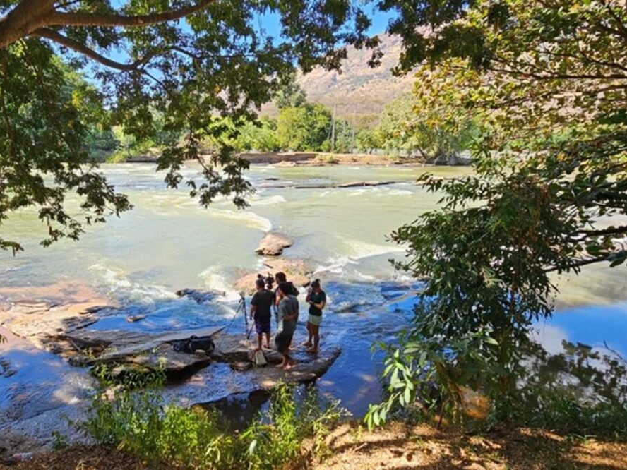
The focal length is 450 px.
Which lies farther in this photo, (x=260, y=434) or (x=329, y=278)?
(x=329, y=278)

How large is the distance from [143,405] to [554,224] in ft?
15.1

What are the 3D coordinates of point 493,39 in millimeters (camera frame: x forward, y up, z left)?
(6026, 2586, -2376)

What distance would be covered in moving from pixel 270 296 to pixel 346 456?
4.05m

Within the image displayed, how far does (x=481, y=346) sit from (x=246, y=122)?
7308mm

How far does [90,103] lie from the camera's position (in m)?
8.87

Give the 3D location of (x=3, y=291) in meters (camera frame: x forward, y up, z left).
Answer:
(11.72, -1.51, 8.31)

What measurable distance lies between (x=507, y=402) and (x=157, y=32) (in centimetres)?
788

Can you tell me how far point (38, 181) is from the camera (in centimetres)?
842

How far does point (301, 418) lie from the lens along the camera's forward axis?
4995 millimetres

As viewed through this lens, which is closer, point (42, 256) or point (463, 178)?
point (463, 178)

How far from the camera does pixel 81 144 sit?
8.83 metres

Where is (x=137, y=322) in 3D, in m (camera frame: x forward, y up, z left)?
(10.00, -1.97, 3.99)

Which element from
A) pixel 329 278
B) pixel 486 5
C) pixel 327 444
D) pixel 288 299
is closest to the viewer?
pixel 327 444

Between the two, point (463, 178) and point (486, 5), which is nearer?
point (463, 178)

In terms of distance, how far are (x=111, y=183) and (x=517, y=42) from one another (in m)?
33.9

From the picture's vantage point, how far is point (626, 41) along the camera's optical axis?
5.36 m

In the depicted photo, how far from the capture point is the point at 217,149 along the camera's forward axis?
9.32 meters

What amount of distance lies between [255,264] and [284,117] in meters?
65.1

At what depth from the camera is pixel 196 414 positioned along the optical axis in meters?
5.11

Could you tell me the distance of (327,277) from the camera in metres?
13.3

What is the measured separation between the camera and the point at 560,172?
387cm

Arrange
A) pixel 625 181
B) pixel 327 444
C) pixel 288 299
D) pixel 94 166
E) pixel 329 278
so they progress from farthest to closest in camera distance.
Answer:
pixel 329 278, pixel 94 166, pixel 288 299, pixel 327 444, pixel 625 181
